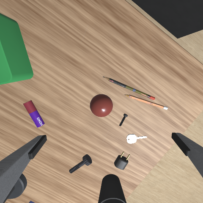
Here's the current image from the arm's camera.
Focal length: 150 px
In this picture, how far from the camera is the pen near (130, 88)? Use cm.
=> 37.5
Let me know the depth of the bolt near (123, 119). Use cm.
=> 39.5
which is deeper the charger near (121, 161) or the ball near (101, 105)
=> charger
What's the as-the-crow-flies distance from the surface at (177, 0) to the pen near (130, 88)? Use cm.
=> 56.5
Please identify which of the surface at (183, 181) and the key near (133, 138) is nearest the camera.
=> key near (133, 138)
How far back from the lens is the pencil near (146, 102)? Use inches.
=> 15.1
